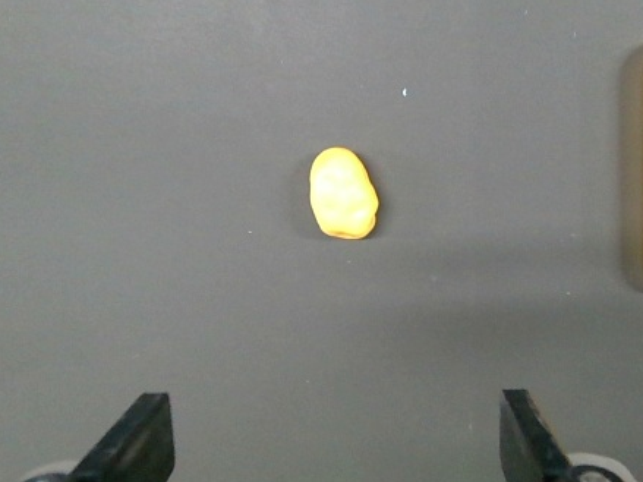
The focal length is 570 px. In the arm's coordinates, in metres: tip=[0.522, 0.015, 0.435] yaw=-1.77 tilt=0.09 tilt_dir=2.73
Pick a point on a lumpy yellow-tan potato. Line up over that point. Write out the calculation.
Lumpy yellow-tan potato: at (344, 201)
Going straight down, the gripper lands at: (370, 205)
Gap right in the image: about -0.025 m
Gap up in the image: about 0.005 m
Image right, in the arm's axes = (cos(yaw), sin(yaw)) = (cos(-1.77), sin(-1.77)) = (-0.198, -0.980)
Image up, in the arm's axes = (-sin(yaw), cos(yaw)) = (0.980, -0.198)
Move = gap right * image right + gap up * image up = -0.025 * (-0.198, -0.980) + 0.005 * (0.980, -0.198) = (0.010, 0.024) m
Goal = tip + move = (0.522, 0.015) + (0.010, 0.024) = (0.532, 0.039) m
Distance to move = sqrt(0.010^2 + 0.024^2) = 0.026 m
Lined up already (within 0.02 m)? 0.026 >= 0.02, so no
